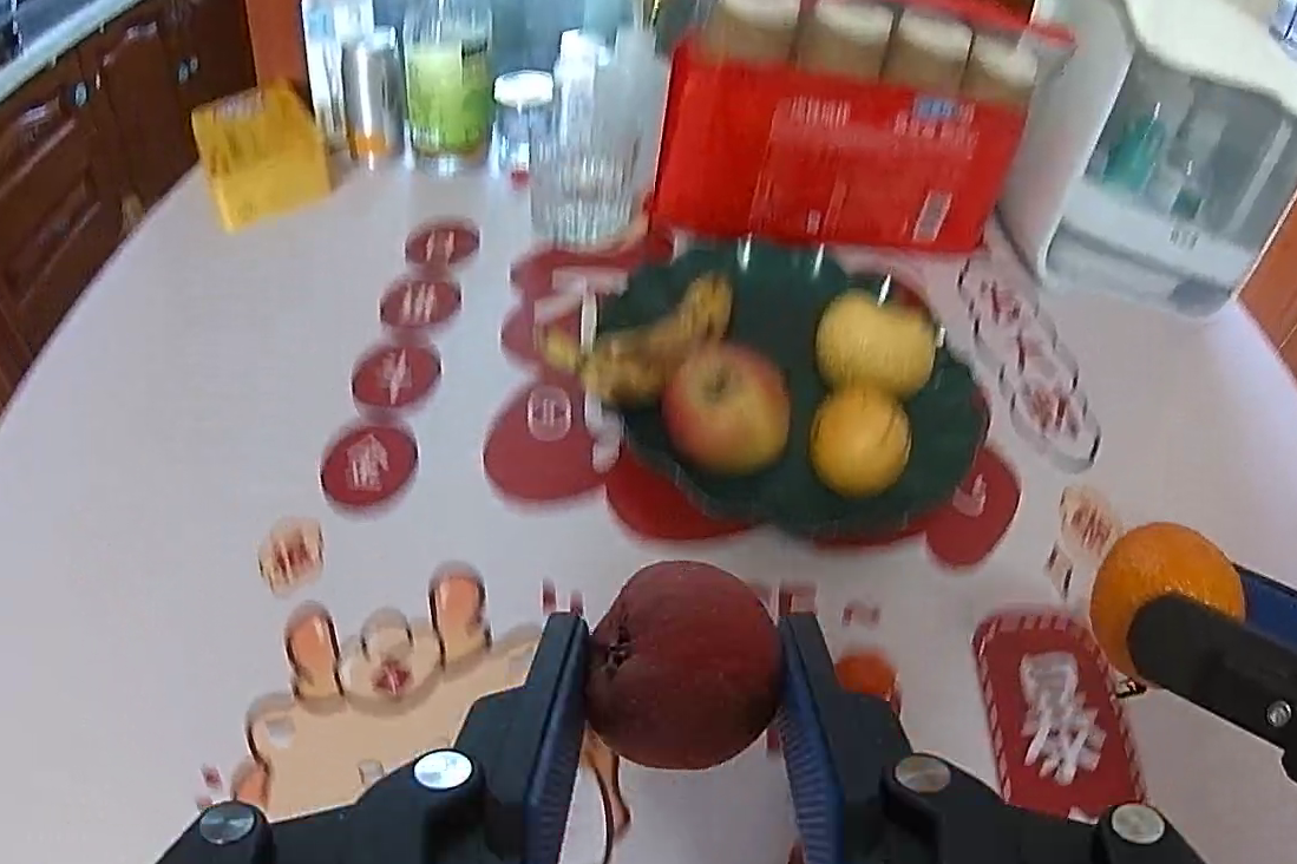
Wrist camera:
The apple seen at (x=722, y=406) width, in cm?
6.4 centimetres
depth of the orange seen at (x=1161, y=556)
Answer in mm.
129 millimetres
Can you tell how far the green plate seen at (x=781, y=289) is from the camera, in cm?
48.5 centimetres
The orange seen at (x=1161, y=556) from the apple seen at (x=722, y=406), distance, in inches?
9.5 inches
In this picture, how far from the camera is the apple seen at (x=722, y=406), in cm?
35.2 centimetres
